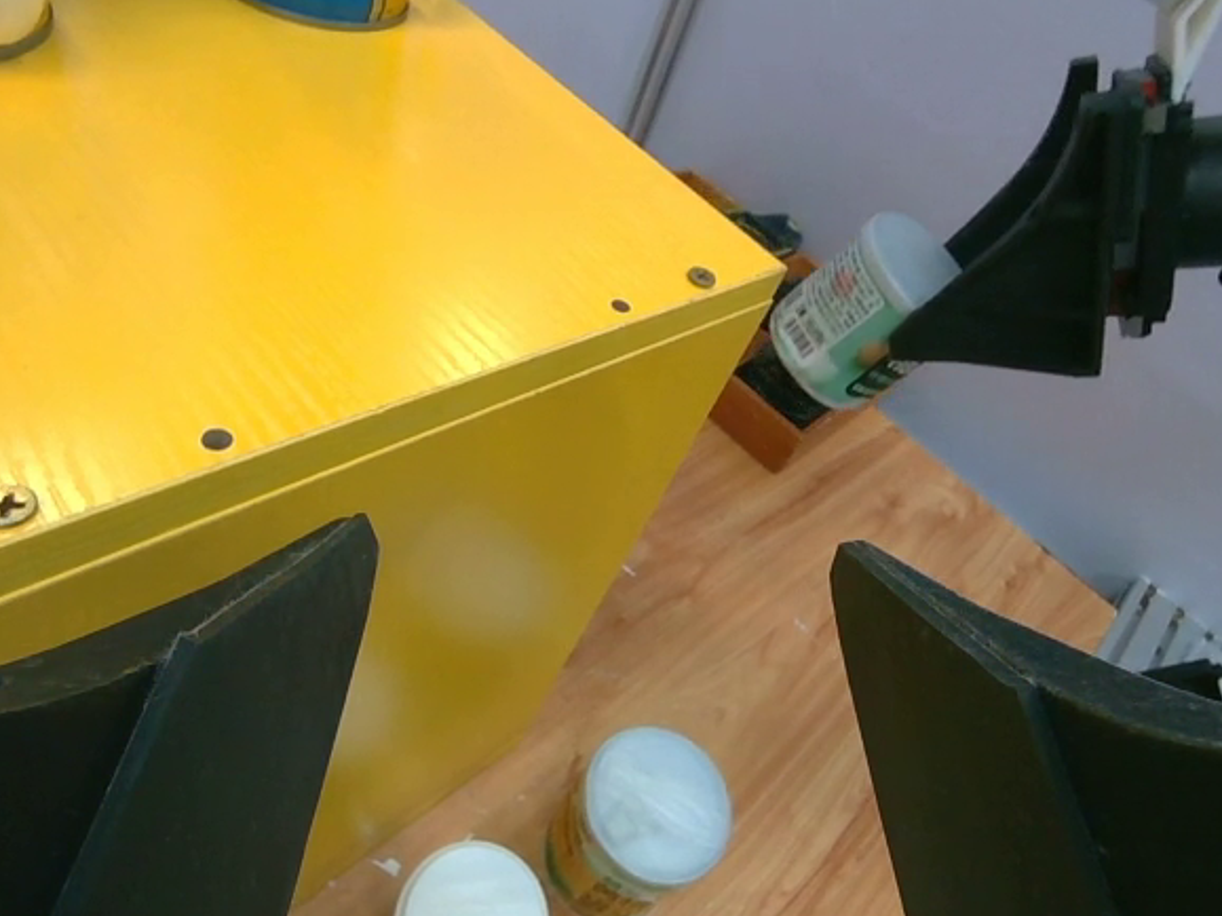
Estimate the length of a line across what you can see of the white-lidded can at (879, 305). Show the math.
Physical size ≈ 9.3 cm
Endpoints: (796, 381), (943, 247)
Size in pixels = √((943 − 796)² + (381 − 247)²) = 199 px
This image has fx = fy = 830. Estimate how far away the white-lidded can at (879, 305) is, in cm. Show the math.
Depth = focal length × physical size ÷ size in pixels = 830 × 9.3 ÷ 199 = 38.8 cm
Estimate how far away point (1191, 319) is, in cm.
69.4
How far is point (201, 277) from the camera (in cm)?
16.8
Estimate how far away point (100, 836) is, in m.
0.071
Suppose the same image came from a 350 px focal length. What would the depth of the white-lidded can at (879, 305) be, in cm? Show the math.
Depth = focal length × physical size ÷ size in pixels = 350 × 9.3 ÷ 199 = 16.4 cm
